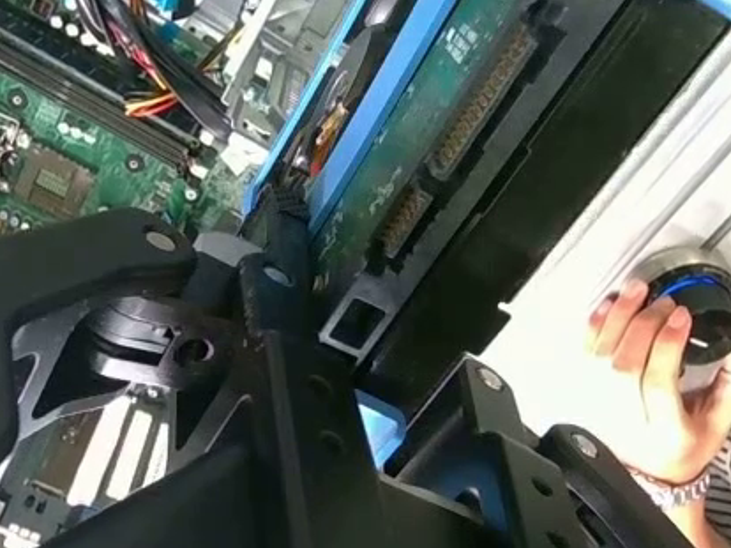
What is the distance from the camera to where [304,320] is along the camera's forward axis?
11.4cm

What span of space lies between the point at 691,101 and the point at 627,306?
5.09 inches

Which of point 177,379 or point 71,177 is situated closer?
point 177,379

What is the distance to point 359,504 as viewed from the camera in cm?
7.3

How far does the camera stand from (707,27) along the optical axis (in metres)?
0.100

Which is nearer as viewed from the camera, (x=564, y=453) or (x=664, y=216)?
(x=564, y=453)

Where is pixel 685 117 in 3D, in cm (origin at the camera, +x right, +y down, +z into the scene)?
(19.0, -9.3, 44.0)

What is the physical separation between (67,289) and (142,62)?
28.0 centimetres

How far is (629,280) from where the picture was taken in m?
0.492

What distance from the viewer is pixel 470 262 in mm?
118

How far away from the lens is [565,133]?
0.353 feet

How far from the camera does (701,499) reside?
20.93 inches

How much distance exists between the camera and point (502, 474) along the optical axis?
9.3 cm

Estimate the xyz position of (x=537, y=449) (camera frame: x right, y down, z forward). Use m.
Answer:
(0.029, 0.030, 0.120)

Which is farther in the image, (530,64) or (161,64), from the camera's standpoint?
(161,64)

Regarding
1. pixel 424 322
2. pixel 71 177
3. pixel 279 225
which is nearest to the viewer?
pixel 424 322

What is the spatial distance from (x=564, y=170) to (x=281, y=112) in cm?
17.4

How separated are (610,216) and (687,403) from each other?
0.455ft

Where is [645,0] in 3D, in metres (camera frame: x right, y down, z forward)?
(0.037, -0.036, 0.099)

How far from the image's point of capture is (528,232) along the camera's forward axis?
11.5 cm

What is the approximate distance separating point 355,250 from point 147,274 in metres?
0.038

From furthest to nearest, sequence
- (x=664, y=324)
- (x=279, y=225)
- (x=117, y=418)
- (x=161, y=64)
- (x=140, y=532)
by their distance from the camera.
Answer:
(x=117, y=418) > (x=664, y=324) > (x=161, y=64) > (x=279, y=225) > (x=140, y=532)

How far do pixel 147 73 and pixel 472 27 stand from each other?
0.874 ft
